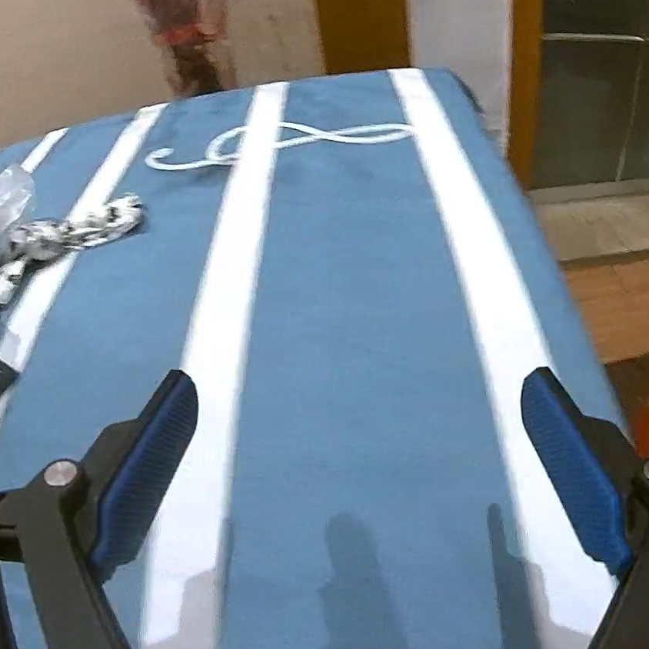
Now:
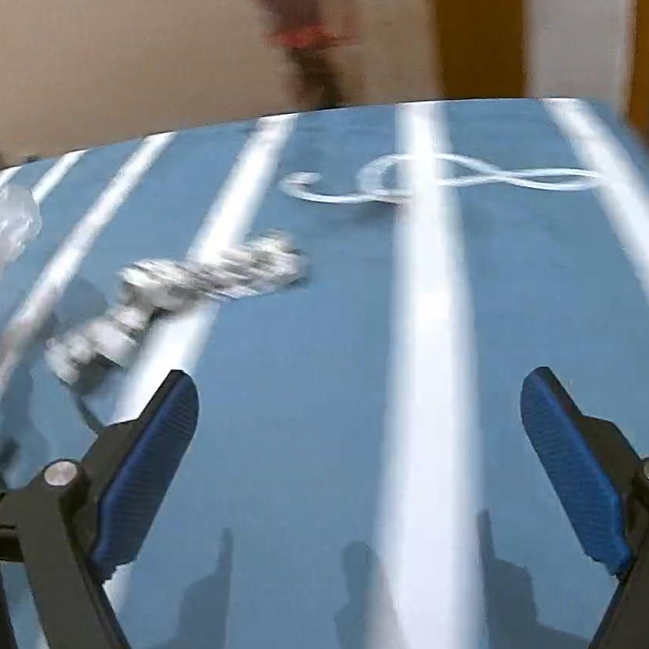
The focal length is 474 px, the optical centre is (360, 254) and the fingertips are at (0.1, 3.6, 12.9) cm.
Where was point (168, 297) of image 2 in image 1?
[41, 249]
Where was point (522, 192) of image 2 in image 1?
[340, 147]
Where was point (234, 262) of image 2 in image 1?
[94, 219]
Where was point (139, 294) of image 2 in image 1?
[21, 250]
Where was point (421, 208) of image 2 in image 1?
[246, 166]
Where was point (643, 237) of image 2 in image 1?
[444, 174]
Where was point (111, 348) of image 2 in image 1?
out of view
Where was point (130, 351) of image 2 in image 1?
[10, 294]
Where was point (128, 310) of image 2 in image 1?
[13, 263]
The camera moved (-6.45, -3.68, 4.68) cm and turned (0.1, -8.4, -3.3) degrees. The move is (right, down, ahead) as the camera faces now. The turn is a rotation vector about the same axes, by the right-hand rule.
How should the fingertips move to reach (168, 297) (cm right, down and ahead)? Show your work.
Match in image 1: (41, 249)
Lens distortion: too large to triangulate
Estimated depth ≈ 24.2 cm
Right of the camera ≈ -10.5 cm
Down from the camera ≈ 2.3 cm
Offset = (right, down, depth) - fingertips = (-10.5, 2.3, 24.2) - (0.1, 3.6, 12.9) = (-10.6, -1.3, 11.3) cm
If I closed now, would that point be between the fingertips? no
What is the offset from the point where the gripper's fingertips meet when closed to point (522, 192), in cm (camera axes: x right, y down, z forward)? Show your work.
Match in image 1: (340, 147)
Lens distortion: too large to triangulate
Estimated depth ≈ 28.8 cm
Right of the camera ≈ 10.3 cm
Down from the camera ≈ -3.9 cm
Offset = (right, down, depth) - fingertips = (10.3, -3.9, 28.8) - (0.1, 3.6, 12.9) = (10.2, -7.5, 15.9) cm
If I closed now, would that point be between the fingertips? no
